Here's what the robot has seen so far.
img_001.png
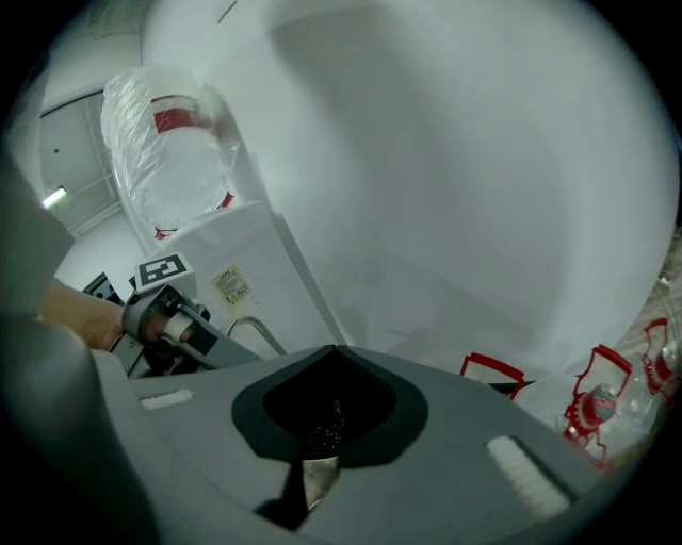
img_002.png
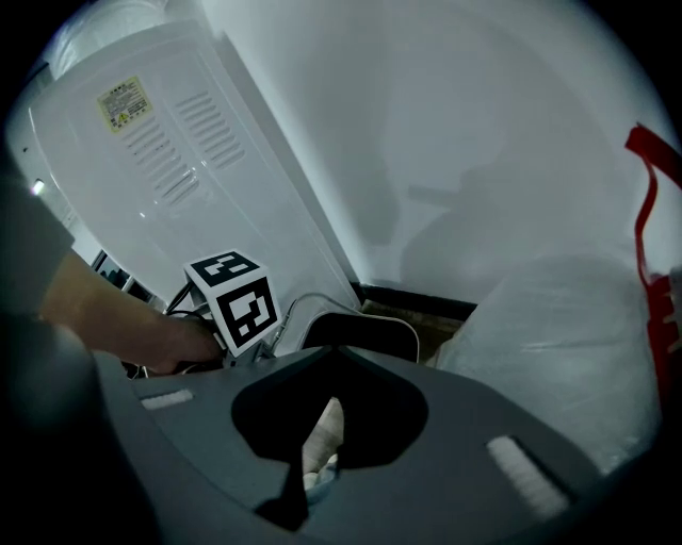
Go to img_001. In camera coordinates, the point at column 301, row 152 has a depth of 25.3 centimeters.
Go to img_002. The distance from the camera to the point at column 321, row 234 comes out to 34.5 centimeters.
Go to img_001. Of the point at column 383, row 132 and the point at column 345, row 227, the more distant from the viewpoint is the point at column 345, row 227.
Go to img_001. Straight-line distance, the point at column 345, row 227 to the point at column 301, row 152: 16.6 centimeters.
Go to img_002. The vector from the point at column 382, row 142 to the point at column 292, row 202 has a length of 17.7 centimeters.
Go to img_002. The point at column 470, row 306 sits 32.2 centimeters from the camera.
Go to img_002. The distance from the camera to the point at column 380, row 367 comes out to 7.2 centimeters.
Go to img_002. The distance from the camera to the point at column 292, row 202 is 27.2 centimeters.
